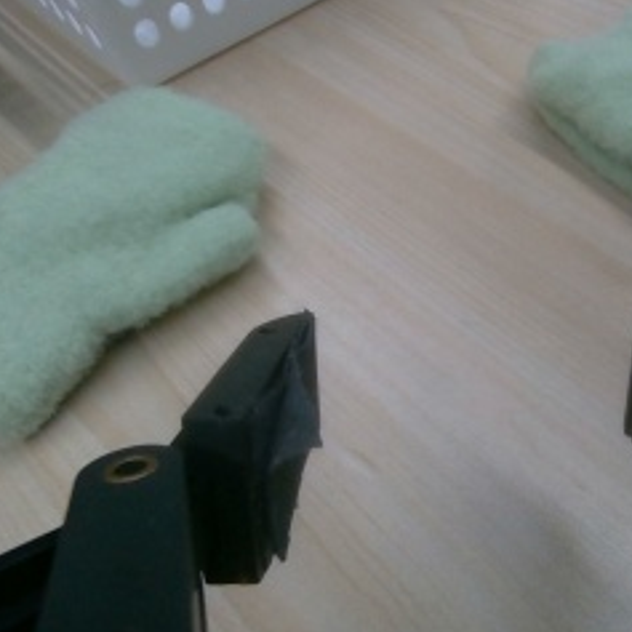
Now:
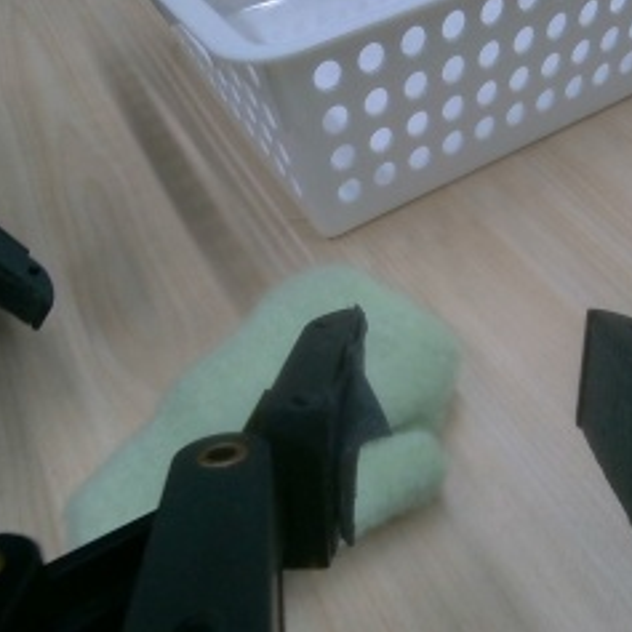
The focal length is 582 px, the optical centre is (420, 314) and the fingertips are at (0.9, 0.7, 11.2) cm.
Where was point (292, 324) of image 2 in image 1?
[98, 137]
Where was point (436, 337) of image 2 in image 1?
[235, 127]
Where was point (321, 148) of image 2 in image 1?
out of view
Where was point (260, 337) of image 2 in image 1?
[67, 152]
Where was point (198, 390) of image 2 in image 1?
[4, 201]
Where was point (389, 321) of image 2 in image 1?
[188, 118]
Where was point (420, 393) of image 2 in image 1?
[223, 171]
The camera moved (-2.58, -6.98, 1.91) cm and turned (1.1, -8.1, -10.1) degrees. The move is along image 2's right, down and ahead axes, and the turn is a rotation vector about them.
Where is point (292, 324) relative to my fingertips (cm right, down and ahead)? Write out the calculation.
Same point in image 1: (98, 137)
Lens distortion: small
Corrected for the turn = (98, 137) rotated by (-1.1, 8.1, 10.1) degrees = (231, 116)
Shift in y = 116 - 324 = -208 px
Pixels from centre = 116 - 314 = -198 px
Depth = (focal length · move down - pixels from centre · move ahead) / shift = (582 · (-6.98) - (-198) · 1.91) / (-208) = (-4062.36 - (-378.18)) / (-208) = -3684.18 / (-208) = 17.7 cm
Right of the camera = (x - centre x) · depth / focal length = (292 - 420) · 17.7 / 582 = -3.9 cm
Down from the camera = (y - centre y) · depth / focal length = (324 - 314) · 17.7 / 582 = 0.3 cm
From the fingertips = (right, down, depth) - fingertips = (-3.9, 0.3, 17.7) - (0.9, 0.7, 11.2) = (-4.8, -0.4, 6.5) cm
Would closing now pinch that exact spot? no
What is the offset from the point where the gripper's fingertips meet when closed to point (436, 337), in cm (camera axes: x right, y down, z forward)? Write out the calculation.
Same point in image 1: (235, 127)
Lens distortion: small
Corrected for the turn = (235, 127) rotated by (-1.1, 8.1, 10.1) degrees = (356, 123)
Shift in y = 123 - 337 = -214 px
Pixels from centre = 123 - 314 = -191 px
Depth = (focal length · move down - pixels from centre · move ahead) / shift = (582 · (-6.98) - (-191) · 1.91) / (-214) = (-4062.36 - (-364.81)) / (-214) = -3697.55 / (-214) = 17.3 cm
Right of the camera = (x - centre x) · depth / focal length = (436 - 420) · 17.3 / 582 = 0.5 cm
Down from the camera = (y - centre y) · depth / focal length = (337 - 314) · 17.3 / 582 = 0.7 cm
From the fingertips = (right, down, depth) - fingertips = (0.5, 0.7, 17.3) - (0.9, 0.7, 11.2) = (-0.4, 0.0, 6.1) cm
Would closing now pinch that exact spot? no
